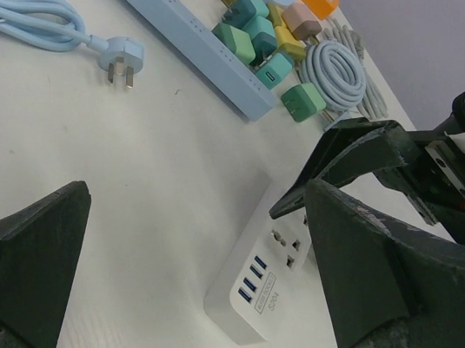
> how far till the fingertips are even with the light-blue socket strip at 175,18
24.5 cm forward.
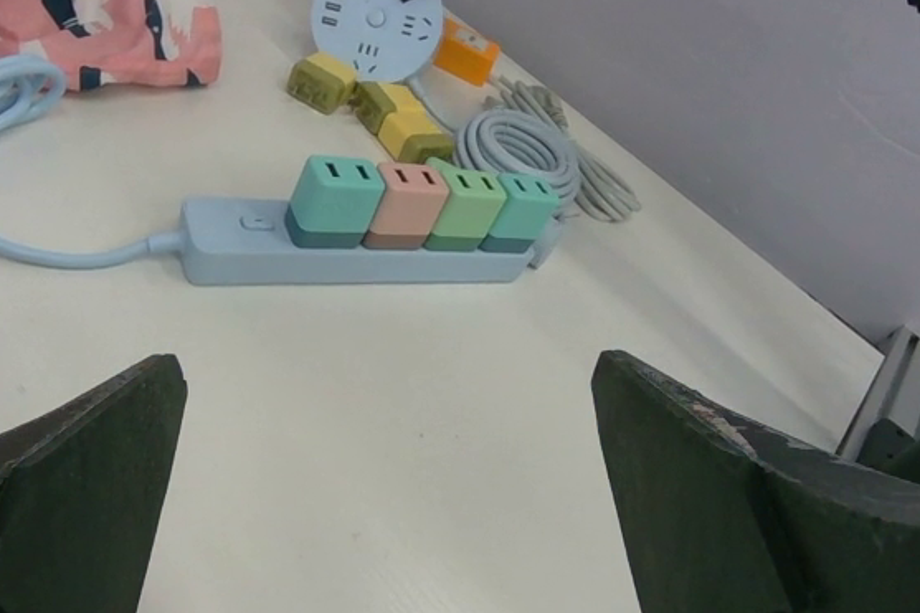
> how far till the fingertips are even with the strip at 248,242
17.3 cm forward.
